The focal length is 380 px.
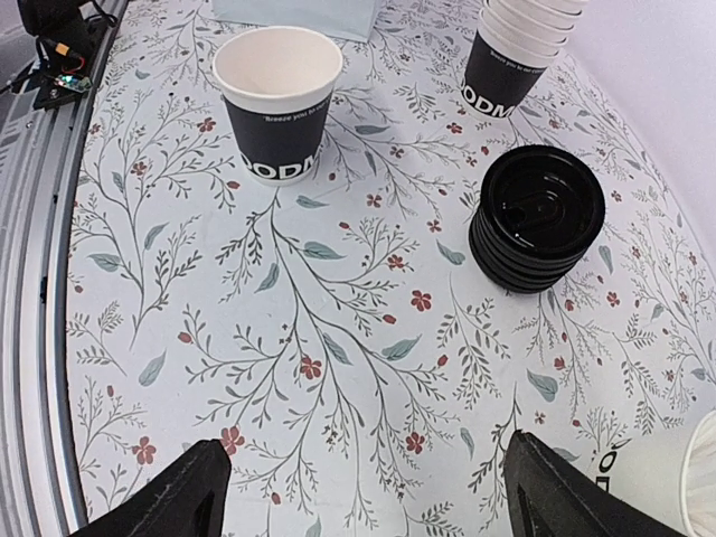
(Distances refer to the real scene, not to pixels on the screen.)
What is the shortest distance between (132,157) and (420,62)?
342 mm

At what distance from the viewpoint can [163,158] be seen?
30.6 centimetres

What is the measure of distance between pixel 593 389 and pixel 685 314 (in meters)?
0.184

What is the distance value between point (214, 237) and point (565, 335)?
11.78 inches

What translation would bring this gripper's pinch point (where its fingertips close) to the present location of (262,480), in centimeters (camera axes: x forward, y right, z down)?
(12.0, -6.4, 8.6)

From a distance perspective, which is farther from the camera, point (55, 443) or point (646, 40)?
point (646, 40)

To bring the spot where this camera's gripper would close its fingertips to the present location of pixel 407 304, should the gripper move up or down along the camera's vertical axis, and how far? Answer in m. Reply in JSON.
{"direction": "up", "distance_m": 0.023}

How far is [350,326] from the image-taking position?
268 millimetres

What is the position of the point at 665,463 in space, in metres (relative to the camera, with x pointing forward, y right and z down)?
(0.162, 0.190, 0.123)

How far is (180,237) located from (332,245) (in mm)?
121

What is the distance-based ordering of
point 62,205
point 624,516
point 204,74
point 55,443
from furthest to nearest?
point 204,74
point 62,205
point 55,443
point 624,516

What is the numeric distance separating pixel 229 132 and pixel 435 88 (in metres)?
0.232

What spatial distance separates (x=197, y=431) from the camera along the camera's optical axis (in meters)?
0.220

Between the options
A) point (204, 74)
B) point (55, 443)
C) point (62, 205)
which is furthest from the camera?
point (204, 74)

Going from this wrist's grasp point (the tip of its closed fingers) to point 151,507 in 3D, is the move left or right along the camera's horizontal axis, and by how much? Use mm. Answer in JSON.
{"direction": "left", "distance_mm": 44}

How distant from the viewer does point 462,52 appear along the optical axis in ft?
1.460

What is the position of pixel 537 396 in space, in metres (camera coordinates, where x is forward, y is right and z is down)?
(0.263, 0.138, 0.102)

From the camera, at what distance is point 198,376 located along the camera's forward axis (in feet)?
0.776

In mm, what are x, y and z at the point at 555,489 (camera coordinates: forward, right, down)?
(68, 44, 51)

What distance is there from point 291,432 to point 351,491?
5.6 centimetres

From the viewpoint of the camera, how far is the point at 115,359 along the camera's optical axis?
9.04 inches

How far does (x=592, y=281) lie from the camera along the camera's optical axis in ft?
1.036

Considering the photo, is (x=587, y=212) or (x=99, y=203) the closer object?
(x=587, y=212)

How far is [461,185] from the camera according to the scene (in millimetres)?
338

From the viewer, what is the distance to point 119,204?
0.922ft

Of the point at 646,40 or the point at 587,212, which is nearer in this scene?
the point at 587,212

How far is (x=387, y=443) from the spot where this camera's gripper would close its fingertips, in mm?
158
